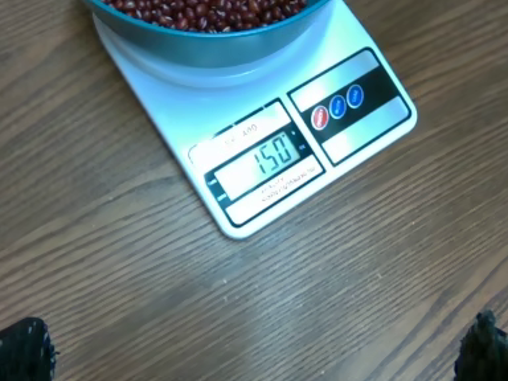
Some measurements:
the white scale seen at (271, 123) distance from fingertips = 188 millimeters
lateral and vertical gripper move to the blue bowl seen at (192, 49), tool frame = left: 34 millimeters / up: 43 millimeters
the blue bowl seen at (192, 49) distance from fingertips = 153 millimeters
